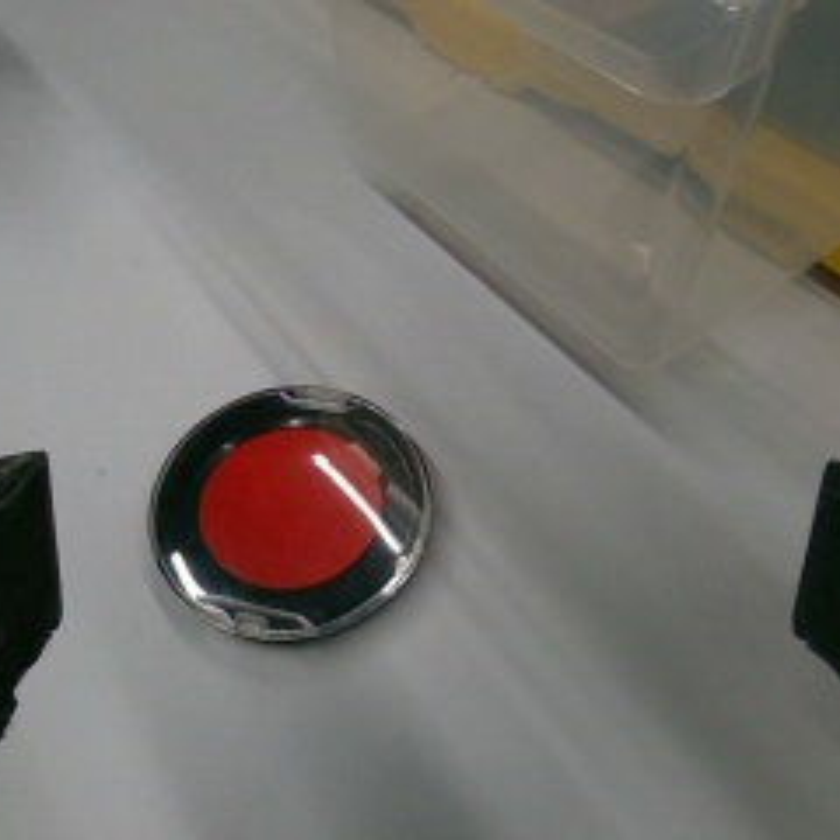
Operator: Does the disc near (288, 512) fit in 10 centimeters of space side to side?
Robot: Yes
